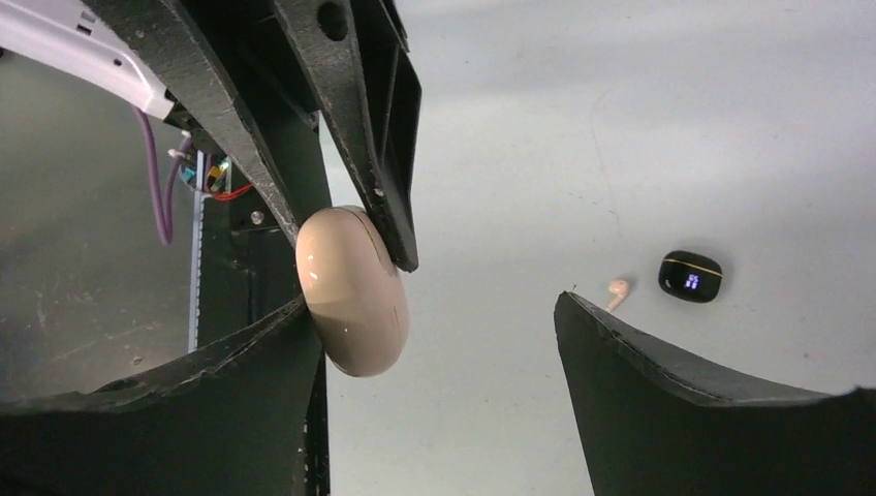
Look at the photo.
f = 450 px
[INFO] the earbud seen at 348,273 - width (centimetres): 2.9
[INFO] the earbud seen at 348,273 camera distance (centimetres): 12.5
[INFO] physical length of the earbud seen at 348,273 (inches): 2.1
